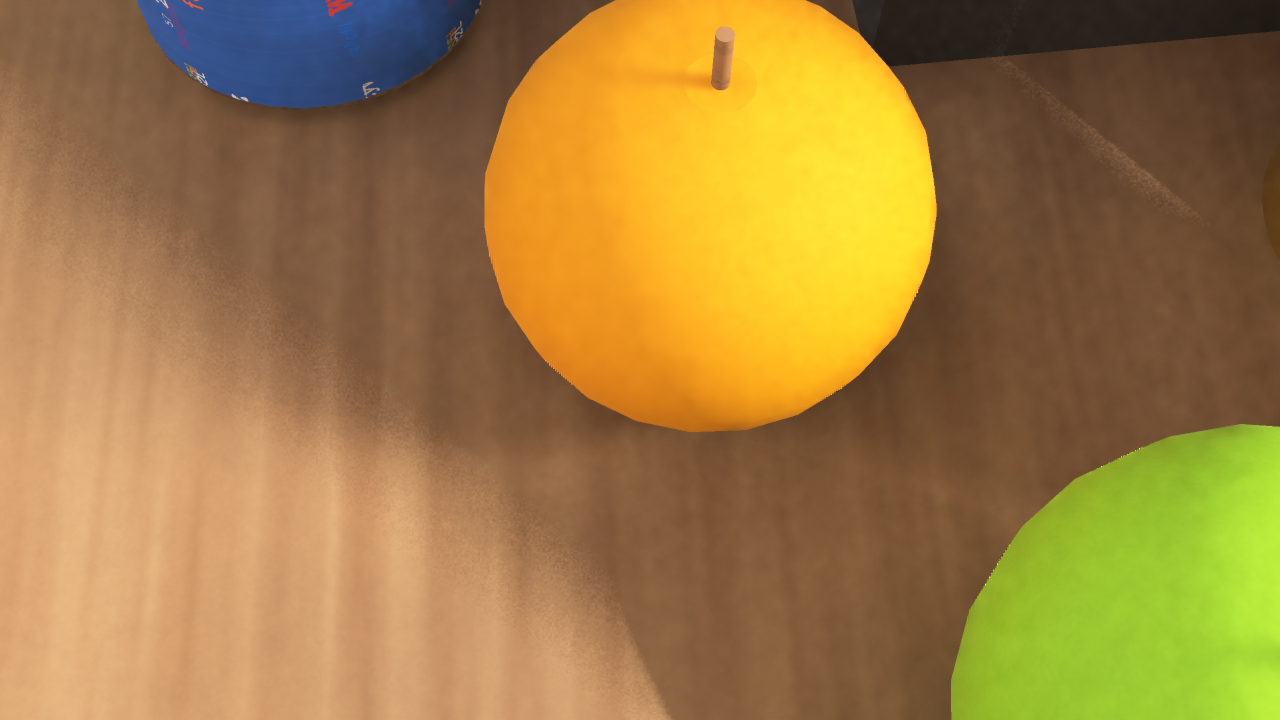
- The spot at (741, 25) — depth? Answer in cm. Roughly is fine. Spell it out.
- Twenty centimetres.
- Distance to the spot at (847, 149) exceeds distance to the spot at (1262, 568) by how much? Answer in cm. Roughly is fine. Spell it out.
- Four centimetres.
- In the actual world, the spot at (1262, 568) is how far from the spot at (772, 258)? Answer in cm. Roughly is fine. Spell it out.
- Seven centimetres.
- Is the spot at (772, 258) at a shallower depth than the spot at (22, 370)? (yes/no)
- Yes.
